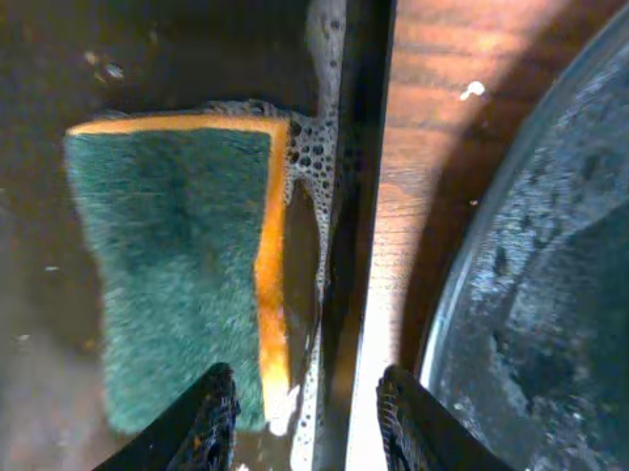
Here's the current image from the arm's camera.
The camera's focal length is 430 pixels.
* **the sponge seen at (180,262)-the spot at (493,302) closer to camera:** sponge seen at (180,262)
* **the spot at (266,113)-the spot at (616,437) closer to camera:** spot at (266,113)
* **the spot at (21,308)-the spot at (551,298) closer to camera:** spot at (21,308)
